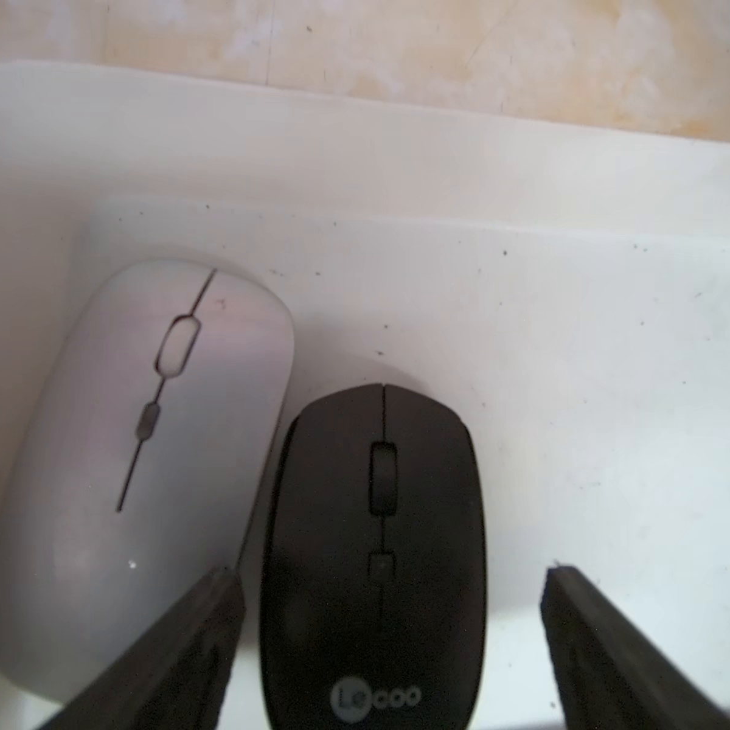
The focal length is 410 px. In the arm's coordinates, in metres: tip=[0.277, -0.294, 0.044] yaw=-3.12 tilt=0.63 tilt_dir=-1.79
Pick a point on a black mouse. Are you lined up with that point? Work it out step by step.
Black mouse: pixel (374, 555)
Spot straight below the gripper: (387, 591)
Error right in the picture ~ -0.003 m
Error up in the picture ~ 0.007 m
Picture right, in the arm's axes = (cos(yaw), sin(yaw)) = (cos(-3.12), sin(-3.12)) = (-1.000, -0.022)
Picture up, in the arm's axes = (-sin(yaw), cos(yaw)) = (0.022, -1.000)
Move = error right * picture right + error up * picture up = -0.003 * (-1.000, -0.022) + 0.007 * (0.022, -1.000) = (0.003, -0.007) m
Goal = tip + move = (0.277, -0.294) + (0.003, -0.007) = (0.280, -0.301) m
Length of the move = sqrt(0.003**2 + (-0.007)**2) = 0.008 m
Lined up (within 0.02 m)? 0.008 < 0.02, so yes
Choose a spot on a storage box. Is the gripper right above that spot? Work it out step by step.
Storage box: pixel (618, 380)
Spot straight below the gripper: (387, 591)
Error right in the picture ~ 0.087 m
Error up in the picture ~ 0.050 m
Picture right, in the arm's axes = (cos(yaw), sin(yaw)) = (cos(-3.12), sin(-3.12)) = (-1.000, -0.022)
Picture up, in the arm's axes = (-sin(yaw), cos(yaw)) = (0.022, -1.000)
Move = error right * picture right + error up * picture up = 0.087 * (-1.000, -0.022) + 0.050 * (0.022, -1.000) = (-0.086, -0.052) m
Goal = tip + move = (0.277, -0.294) + (-0.086, -0.052) = (0.191, -0.346) m
Length of the move = sqrt((-0.086)**2 + (-0.052)**2) = 0.100 m
Lined up (within 0.02 m)? 0.100 >= 0.02, so no
